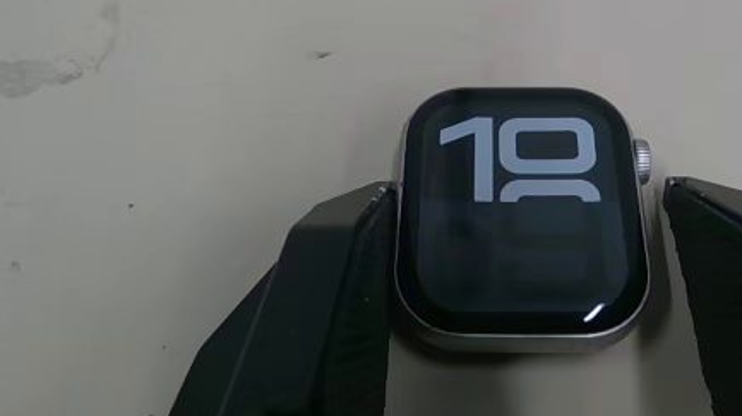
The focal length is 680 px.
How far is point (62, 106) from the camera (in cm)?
11.7
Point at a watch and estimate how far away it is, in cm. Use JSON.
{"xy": [520, 209], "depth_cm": 9.2}
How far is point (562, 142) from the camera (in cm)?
9.7
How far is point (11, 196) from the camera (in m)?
0.108
